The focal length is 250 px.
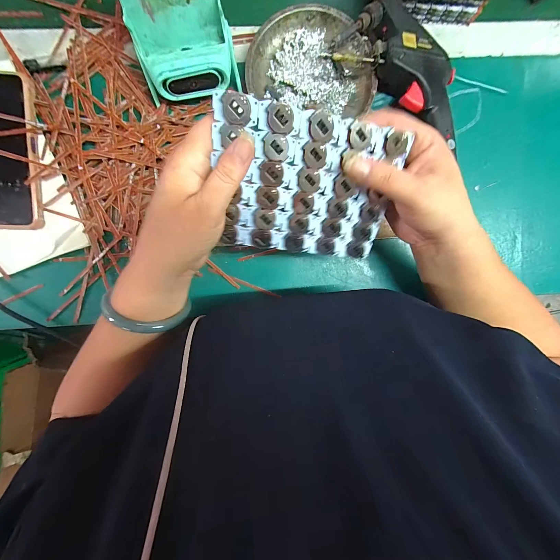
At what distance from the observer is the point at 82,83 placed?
0.930 feet

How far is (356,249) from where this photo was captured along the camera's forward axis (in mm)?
240

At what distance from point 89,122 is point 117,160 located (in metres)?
0.052

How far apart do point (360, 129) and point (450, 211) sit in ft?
0.301

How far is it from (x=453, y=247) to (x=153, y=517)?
269 mm

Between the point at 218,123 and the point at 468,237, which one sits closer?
the point at 218,123

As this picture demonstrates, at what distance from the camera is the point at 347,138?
0.615ft

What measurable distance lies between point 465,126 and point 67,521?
0.496 metres

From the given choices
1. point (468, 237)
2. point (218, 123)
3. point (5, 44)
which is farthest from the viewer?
point (5, 44)

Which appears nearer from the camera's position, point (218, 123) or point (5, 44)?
point (218, 123)

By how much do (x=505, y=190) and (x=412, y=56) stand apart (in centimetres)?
19.8

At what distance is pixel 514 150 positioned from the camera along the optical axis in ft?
1.036

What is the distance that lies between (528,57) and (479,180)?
6.12 inches

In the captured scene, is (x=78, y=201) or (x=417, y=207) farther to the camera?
(x=78, y=201)

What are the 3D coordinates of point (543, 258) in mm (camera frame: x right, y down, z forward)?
(347, -28, 336)

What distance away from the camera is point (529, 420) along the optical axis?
0.468 feet

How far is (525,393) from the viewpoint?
0.489 feet

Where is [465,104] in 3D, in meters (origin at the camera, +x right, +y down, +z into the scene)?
(0.232, -0.220, 0.319)

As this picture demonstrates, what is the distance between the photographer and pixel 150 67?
0.251 meters

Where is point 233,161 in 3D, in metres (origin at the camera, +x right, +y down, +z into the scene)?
(-0.032, -0.080, 0.172)

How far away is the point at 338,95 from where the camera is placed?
0.303 m

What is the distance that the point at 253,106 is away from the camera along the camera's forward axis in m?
0.170

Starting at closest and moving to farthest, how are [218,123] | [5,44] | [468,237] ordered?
[218,123]
[468,237]
[5,44]
